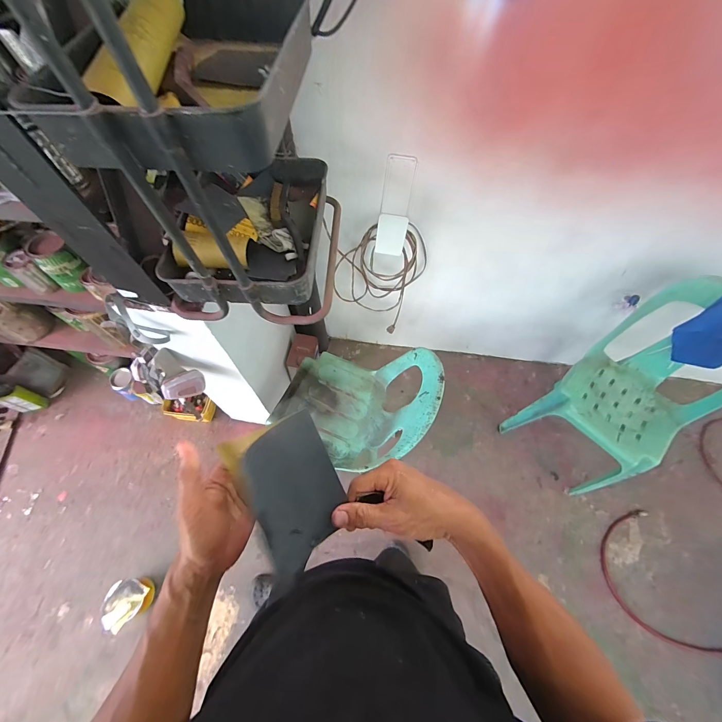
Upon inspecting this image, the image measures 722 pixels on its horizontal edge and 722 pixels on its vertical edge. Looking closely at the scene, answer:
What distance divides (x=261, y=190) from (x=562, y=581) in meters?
1.678

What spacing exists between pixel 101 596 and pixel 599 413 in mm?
1946

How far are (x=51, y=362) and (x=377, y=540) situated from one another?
1653 millimetres

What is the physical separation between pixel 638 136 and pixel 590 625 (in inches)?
60.54

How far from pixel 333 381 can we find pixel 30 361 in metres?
1.351

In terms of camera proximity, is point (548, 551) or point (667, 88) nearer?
point (667, 88)

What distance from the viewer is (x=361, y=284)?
125.7 cm

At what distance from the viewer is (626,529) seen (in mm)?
1300

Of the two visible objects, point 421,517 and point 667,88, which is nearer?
point 421,517

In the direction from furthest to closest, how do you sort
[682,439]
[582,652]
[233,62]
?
[682,439] → [233,62] → [582,652]

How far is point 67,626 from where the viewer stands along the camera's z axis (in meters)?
1.179

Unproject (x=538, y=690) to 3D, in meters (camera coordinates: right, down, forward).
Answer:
(0.168, 0.312, 0.305)

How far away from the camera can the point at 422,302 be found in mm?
1413

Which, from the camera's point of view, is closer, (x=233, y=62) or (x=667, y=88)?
(x=233, y=62)

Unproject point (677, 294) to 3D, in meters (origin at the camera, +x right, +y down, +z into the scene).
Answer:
(0.993, -0.209, 1.009)

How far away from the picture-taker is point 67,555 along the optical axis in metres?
1.280

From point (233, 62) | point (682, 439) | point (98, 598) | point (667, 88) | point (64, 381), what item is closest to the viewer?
point (233, 62)

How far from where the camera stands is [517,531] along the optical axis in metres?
1.305

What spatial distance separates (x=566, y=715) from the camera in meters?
0.283

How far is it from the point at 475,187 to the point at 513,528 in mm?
1277

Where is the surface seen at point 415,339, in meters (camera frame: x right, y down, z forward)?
(0.273, -0.107, 1.616)

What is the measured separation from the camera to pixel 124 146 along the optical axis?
0.391 metres

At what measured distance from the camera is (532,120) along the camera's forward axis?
805 millimetres
